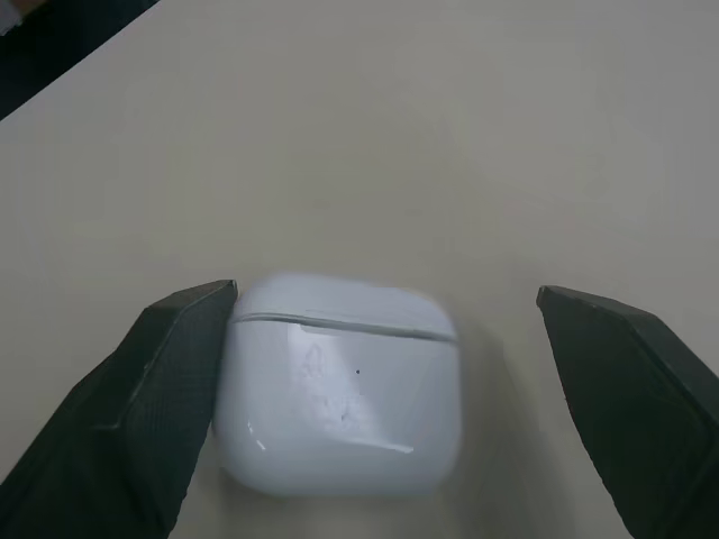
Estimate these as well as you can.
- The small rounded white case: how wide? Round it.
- Approximately 0.05 metres.
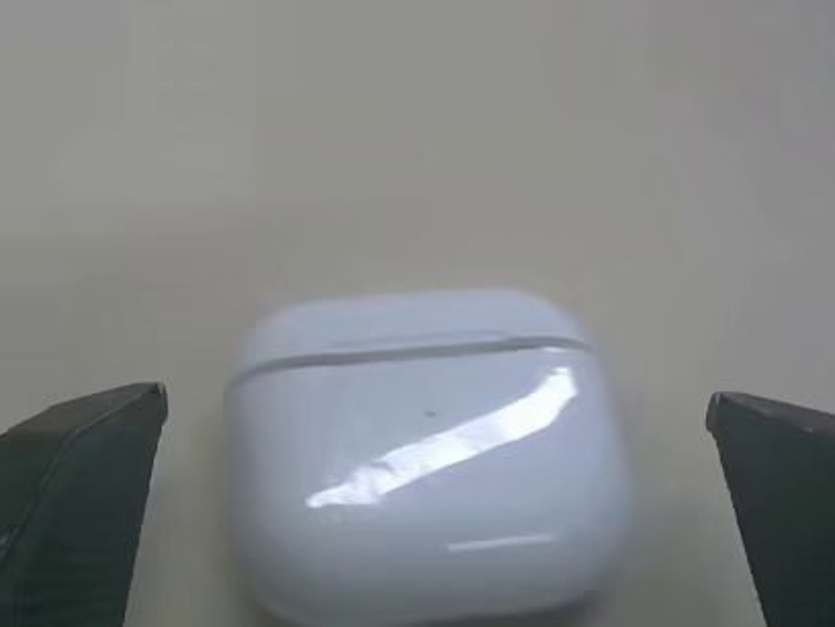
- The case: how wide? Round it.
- Approximately 0.04 metres.
